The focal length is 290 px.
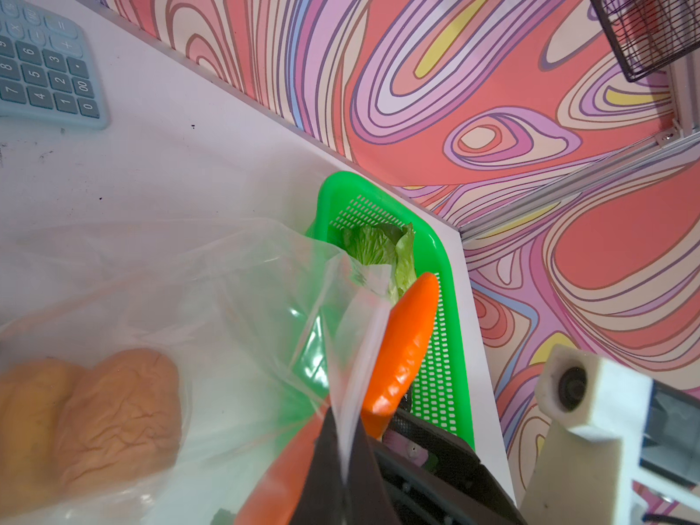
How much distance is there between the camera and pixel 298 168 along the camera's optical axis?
1.539 feet

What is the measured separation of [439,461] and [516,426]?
2.096ft

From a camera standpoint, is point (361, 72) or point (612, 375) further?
point (361, 72)

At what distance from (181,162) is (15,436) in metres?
0.27

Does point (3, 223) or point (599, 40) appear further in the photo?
point (599, 40)

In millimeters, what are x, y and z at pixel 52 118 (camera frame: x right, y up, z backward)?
(-269, 121, -255)

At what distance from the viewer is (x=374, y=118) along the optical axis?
527mm

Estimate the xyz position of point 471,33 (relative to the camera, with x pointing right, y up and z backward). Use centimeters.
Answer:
(17.3, 30.6, -42.1)

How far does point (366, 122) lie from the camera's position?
1.754 feet

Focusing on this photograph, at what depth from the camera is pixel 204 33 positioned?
39.0 centimetres

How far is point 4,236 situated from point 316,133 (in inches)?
17.14

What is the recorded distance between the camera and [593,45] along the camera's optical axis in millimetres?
446

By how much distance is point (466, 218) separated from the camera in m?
0.81

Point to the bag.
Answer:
[190,281]

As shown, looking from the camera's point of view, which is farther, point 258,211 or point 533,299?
point 533,299

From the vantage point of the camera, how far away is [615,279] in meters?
0.60

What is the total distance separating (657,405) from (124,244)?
0.38 meters

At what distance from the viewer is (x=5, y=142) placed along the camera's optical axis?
24.0cm
